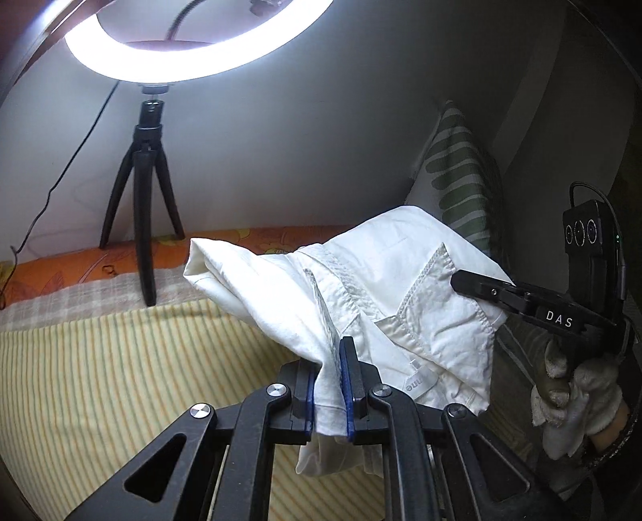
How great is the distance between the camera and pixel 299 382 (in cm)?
8.4

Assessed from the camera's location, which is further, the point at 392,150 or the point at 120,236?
the point at 392,150

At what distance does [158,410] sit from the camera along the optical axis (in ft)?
0.457

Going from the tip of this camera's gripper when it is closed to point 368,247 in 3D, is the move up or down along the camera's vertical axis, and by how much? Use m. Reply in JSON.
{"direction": "up", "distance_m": 0.059}

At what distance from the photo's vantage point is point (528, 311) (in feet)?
0.420

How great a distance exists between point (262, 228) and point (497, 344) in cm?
51.5

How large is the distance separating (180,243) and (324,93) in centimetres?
30.3

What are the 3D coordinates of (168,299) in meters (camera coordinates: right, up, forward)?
(-0.158, -0.023, 0.215)

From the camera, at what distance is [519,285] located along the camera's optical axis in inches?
5.82

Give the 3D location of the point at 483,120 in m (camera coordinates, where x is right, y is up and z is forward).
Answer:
(0.502, 0.491, 0.529)

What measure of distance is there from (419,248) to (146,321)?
26.2 centimetres

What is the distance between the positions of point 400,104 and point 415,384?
47.9cm

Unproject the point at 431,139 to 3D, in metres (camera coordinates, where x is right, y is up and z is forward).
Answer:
(0.255, 0.325, 0.477)

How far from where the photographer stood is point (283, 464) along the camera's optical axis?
150mm

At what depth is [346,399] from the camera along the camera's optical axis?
0.080 m

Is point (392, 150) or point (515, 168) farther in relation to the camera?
point (515, 168)

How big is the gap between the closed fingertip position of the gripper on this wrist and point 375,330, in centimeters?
4.4

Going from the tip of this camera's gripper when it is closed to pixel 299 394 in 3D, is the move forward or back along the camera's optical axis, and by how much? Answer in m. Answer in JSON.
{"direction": "back", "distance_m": 0.053}

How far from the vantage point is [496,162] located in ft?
2.209

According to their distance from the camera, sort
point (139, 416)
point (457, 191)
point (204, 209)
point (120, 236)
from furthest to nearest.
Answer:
point (457, 191) → point (204, 209) → point (120, 236) → point (139, 416)

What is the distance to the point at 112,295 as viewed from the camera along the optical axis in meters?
0.185

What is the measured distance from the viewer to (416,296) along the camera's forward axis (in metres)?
0.179

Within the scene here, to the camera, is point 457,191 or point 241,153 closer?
point 241,153

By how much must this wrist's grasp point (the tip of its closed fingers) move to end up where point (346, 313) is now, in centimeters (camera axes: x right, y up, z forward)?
(1.5, 1.1, 2.6)

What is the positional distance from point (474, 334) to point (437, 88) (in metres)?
0.524

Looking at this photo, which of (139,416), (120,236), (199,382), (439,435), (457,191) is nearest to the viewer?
(439,435)

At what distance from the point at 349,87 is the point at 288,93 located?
109mm
